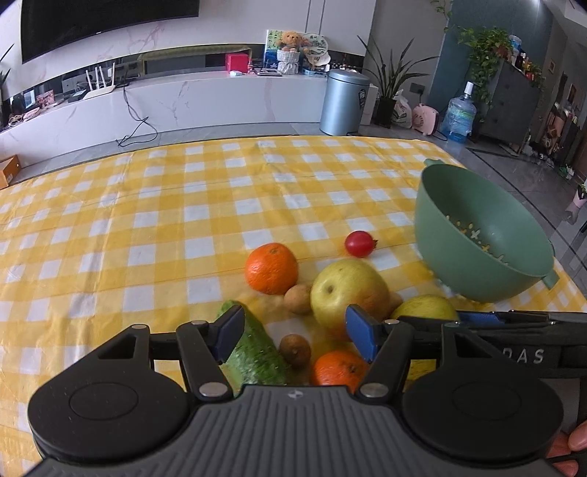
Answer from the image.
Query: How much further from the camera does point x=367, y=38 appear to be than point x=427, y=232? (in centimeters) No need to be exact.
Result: 127 centimetres
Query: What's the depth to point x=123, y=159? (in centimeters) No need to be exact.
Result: 38 centimetres
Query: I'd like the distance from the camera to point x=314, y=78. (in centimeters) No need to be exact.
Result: 146 centimetres
